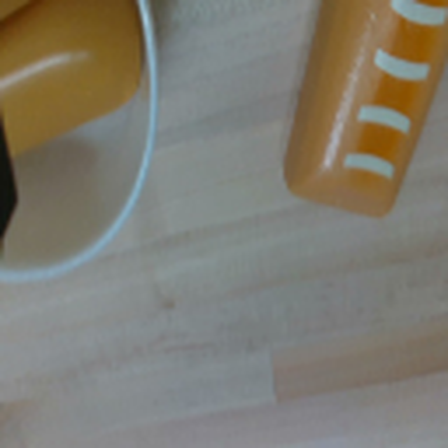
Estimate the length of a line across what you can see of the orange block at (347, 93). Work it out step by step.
Physical size ≈ 4.4 cm
Endpoints: (306, 84), (425, 112)
Apparent size = sqrt((425 - 306)^2 + (112 - 84)^2) = 122 px
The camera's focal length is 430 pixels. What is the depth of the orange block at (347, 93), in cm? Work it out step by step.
Distance = focal length * physical size / apparent size = 430 * 4.4 / 122 = 15.5 cm
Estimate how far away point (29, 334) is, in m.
0.24
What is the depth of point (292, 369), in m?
0.26
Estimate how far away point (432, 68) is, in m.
0.15
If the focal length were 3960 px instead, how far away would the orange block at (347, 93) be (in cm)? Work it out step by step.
Distance = focal length * physical size / apparent size = 3960 * 4.4 / 122 = 142.8 cm
